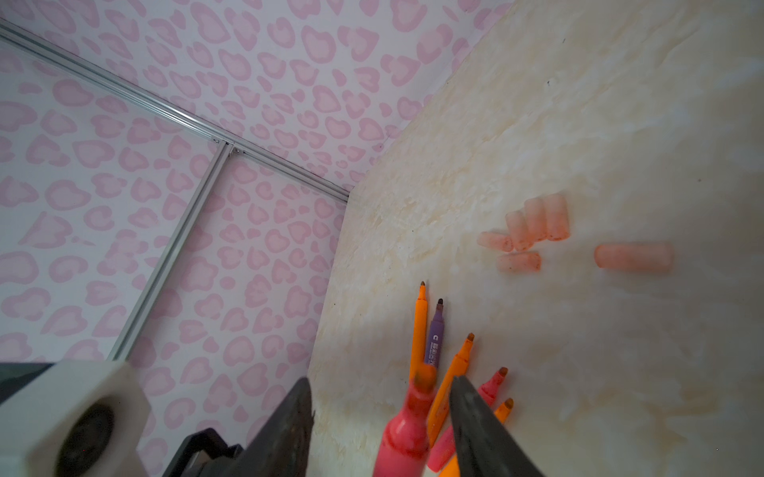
**Question:** What left-right and up-down translation of the end effector aligns it with the pink pen at pixel (x=444, y=448), leaving depth alone?
Options: 0.061 metres to the right; 0.182 metres up | 0.061 metres to the left; 0.182 metres up | 0.061 metres to the right; 0.182 metres down | 0.061 metres to the left; 0.182 metres down
**Answer:** 0.061 metres to the right; 0.182 metres down

**Question:** How far are you from the purple pen at pixel (x=433, y=346)? Measure from the fingertips.
Options: 0.108 metres | 0.223 metres
**Answer:** 0.223 metres

**Question:** would 0.27 metres of forward travel leave the gripper short of the orange pen at pixel (x=460, y=363)
Options: No | Yes
**Answer:** No

